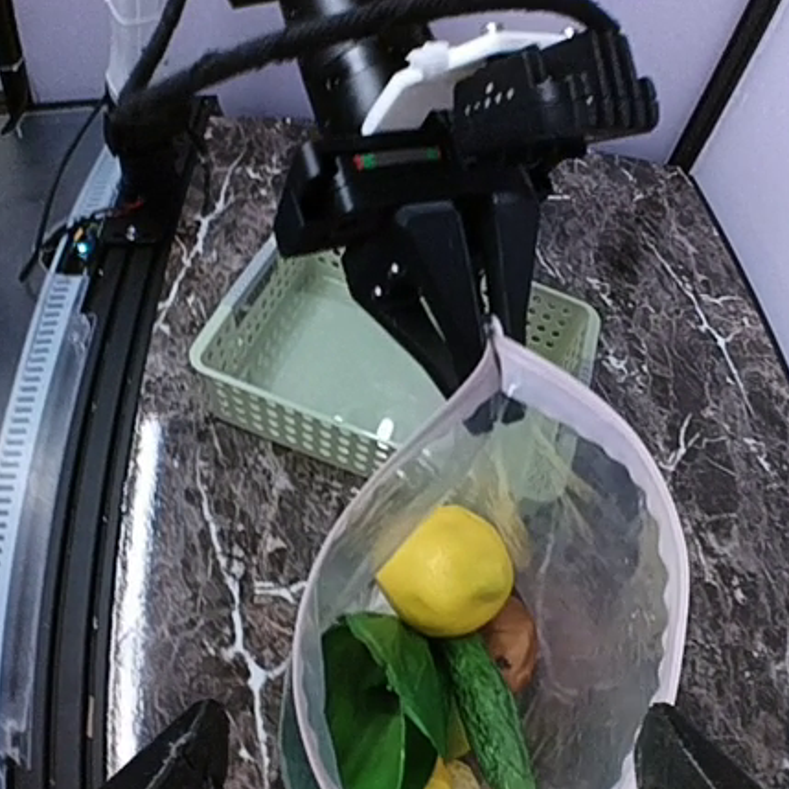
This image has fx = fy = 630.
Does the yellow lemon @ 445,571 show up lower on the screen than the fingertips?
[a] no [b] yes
[a] no
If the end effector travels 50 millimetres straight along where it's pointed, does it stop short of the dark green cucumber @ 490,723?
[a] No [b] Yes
[b] Yes
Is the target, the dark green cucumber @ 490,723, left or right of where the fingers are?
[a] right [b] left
[a] right
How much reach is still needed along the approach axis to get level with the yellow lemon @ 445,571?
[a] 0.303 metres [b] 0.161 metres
[b] 0.161 metres
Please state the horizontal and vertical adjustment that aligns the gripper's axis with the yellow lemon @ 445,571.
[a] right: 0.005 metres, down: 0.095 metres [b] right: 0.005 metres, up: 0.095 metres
[a] right: 0.005 metres, down: 0.095 metres
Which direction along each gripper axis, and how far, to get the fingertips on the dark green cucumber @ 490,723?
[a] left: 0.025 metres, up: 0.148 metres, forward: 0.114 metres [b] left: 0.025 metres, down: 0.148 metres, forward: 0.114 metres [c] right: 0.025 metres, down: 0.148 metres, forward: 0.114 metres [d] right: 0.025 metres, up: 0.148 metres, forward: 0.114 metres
[c] right: 0.025 metres, down: 0.148 metres, forward: 0.114 metres
